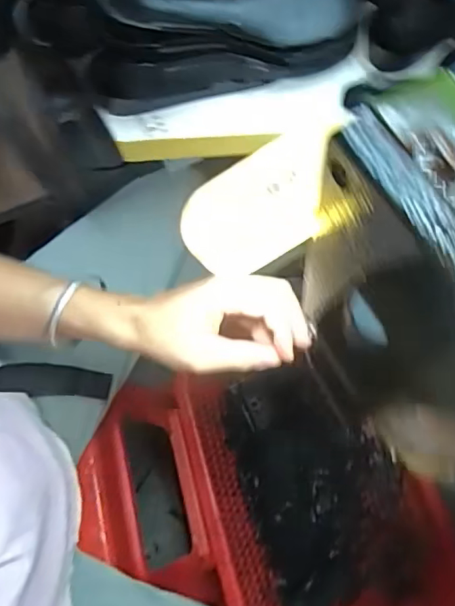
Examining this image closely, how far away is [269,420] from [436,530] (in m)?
0.337

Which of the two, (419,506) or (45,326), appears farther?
(419,506)

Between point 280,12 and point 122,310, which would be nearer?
point 122,310

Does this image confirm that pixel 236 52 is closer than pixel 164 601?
Yes

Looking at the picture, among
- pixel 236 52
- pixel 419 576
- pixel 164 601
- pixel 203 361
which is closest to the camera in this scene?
pixel 203 361

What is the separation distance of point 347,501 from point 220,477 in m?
0.225

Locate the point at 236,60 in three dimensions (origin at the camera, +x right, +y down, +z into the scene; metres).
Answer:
(0.007, -0.237, 0.482)

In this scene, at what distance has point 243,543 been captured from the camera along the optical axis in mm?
982

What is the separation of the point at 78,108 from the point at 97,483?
93.4 cm

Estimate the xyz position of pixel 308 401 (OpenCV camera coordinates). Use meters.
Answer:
(0.157, 0.172, 1.025)

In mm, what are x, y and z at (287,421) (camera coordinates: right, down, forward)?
(120, 208, 1043)

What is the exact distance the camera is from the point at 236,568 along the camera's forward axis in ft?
3.104

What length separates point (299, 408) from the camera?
1.034 m

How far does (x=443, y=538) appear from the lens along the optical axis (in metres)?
0.936

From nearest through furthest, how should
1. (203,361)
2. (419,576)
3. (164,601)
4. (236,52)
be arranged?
(203,361) → (236,52) → (164,601) → (419,576)

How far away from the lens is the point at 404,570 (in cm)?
95.7

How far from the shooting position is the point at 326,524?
3.237ft

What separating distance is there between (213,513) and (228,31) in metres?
0.748

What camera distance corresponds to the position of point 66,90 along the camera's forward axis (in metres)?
1.259

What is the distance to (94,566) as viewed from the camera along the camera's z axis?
1.878 ft

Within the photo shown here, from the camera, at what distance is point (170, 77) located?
479 mm

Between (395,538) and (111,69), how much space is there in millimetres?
886

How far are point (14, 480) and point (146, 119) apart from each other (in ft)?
1.058
